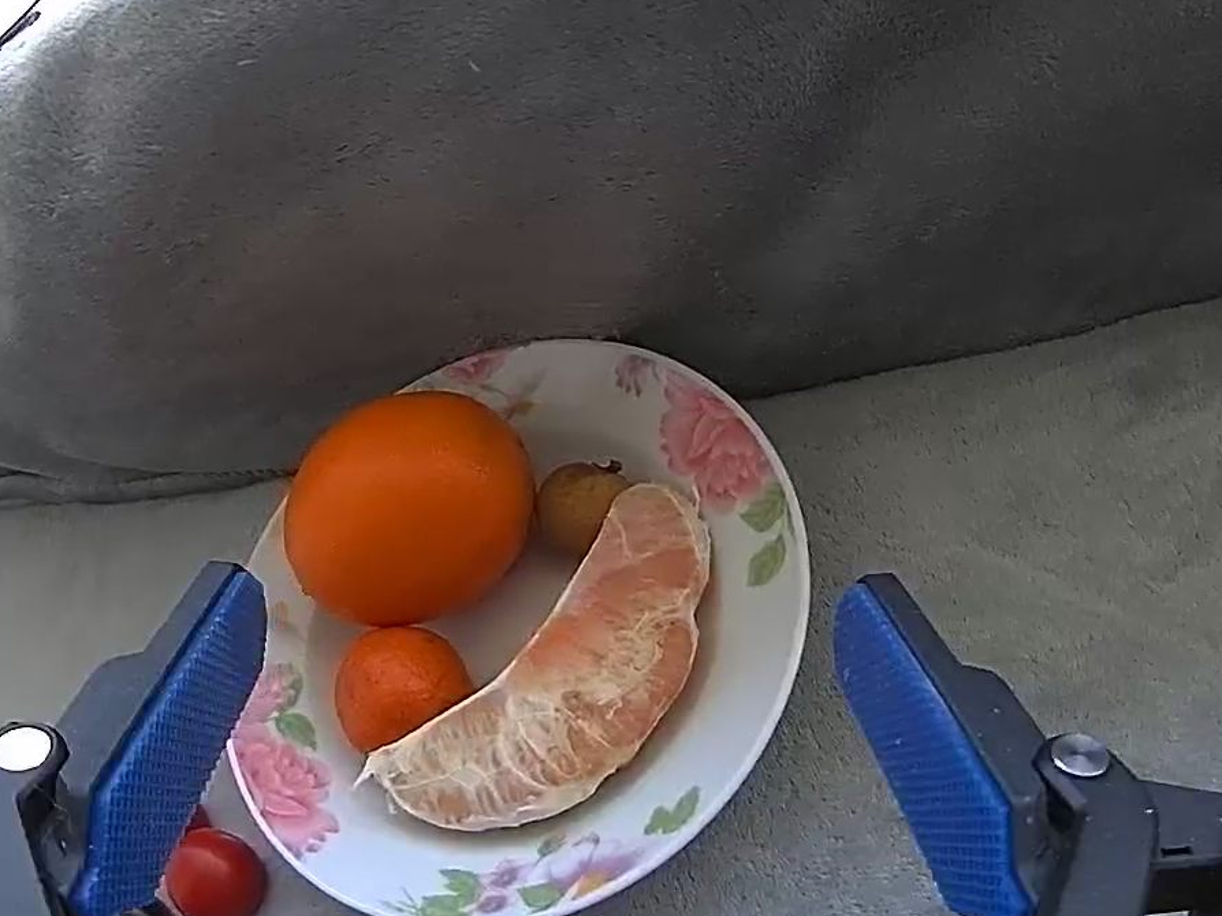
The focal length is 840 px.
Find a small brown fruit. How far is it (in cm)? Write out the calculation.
Pixel: (580, 505)
Edges: (544, 546), (598, 464)
Span in pixels = √((598 - 544)² + (546 - 464)²) = 98 px
True span ≈ 2.8 cm
Depth = focal length · true span / span in pixels = 840 · 2.8 / 98 = 24.0 cm
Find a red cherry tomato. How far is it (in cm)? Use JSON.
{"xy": [218, 874], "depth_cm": 20.3}
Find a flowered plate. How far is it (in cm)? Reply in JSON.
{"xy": [757, 450], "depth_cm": 21.4}
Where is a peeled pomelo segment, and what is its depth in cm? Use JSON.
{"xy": [580, 710], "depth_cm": 18.7}
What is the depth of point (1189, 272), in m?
0.19
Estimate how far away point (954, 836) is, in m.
0.07
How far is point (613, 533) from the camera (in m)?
0.22
